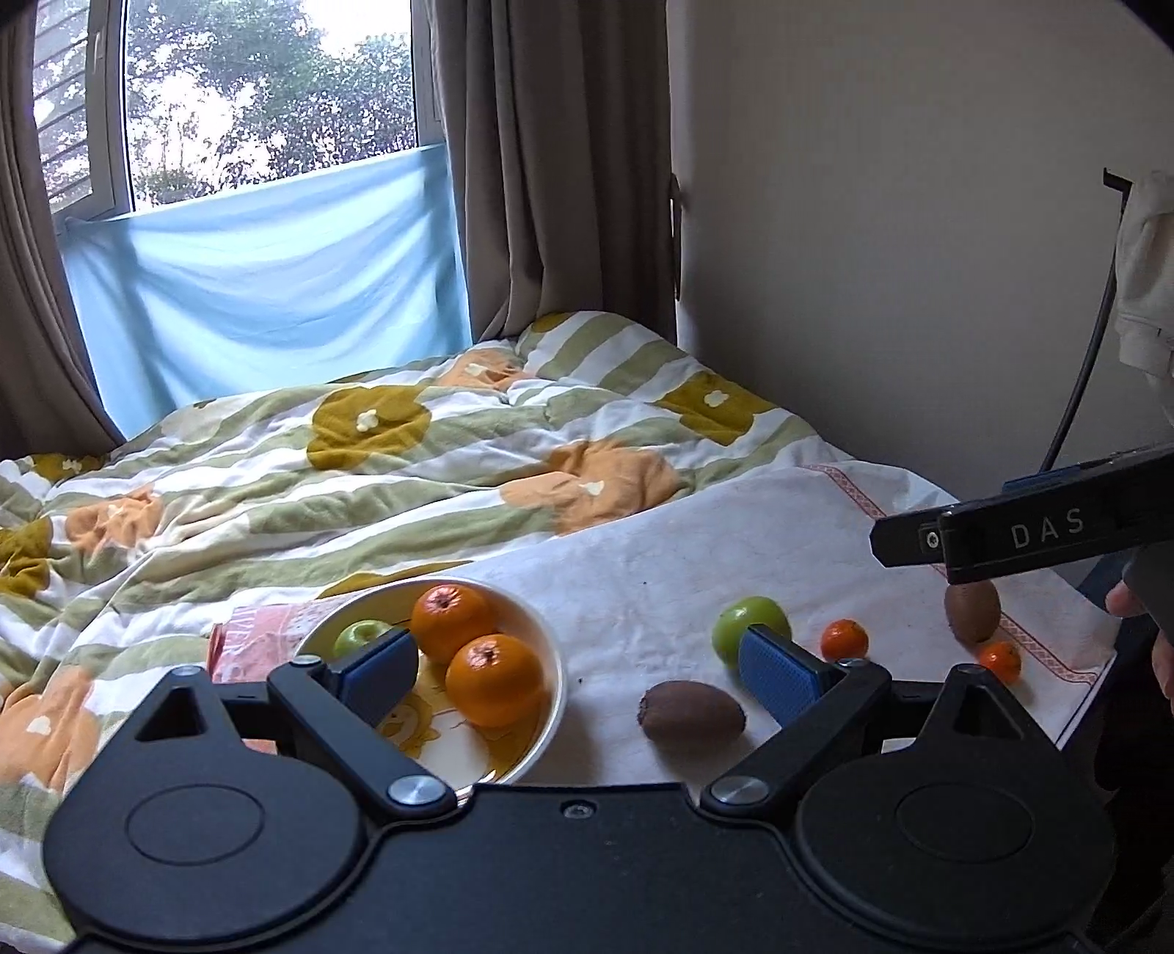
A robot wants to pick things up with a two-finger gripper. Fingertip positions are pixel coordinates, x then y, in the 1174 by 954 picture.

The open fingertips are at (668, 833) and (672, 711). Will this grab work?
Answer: No

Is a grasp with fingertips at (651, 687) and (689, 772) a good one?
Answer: Yes

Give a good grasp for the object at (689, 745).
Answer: [[693, 673], [695, 784]]

